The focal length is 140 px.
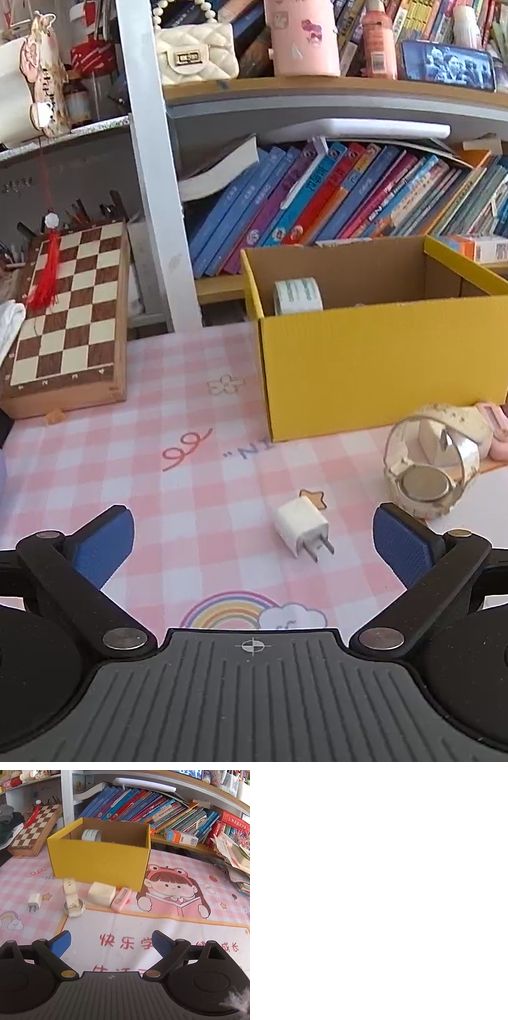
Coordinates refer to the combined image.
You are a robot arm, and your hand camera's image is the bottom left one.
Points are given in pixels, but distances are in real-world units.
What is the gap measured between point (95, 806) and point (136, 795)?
7.20 inches

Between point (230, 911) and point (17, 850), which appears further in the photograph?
point (17, 850)

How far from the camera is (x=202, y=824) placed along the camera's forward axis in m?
0.520

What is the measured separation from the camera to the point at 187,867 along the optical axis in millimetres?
482

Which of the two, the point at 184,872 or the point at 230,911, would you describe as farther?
the point at 184,872

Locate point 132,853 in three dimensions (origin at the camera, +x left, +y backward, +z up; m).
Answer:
(-0.017, -0.282, 0.083)

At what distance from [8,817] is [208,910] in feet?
2.697

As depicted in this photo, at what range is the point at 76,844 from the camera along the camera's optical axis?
28.2 centimetres

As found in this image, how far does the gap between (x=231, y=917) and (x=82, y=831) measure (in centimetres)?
56.2

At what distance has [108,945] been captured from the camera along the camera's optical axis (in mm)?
244

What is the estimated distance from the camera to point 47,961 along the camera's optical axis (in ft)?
0.198

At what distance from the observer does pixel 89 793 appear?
45.0cm

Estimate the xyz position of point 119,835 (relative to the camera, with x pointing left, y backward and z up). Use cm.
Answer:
(1.8, -46.5, 20.3)

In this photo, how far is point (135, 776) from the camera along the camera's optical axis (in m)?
0.525

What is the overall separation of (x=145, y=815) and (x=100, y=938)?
0.520 m

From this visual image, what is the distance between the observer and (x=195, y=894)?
0.373m

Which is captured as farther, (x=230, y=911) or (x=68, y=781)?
(x=68, y=781)
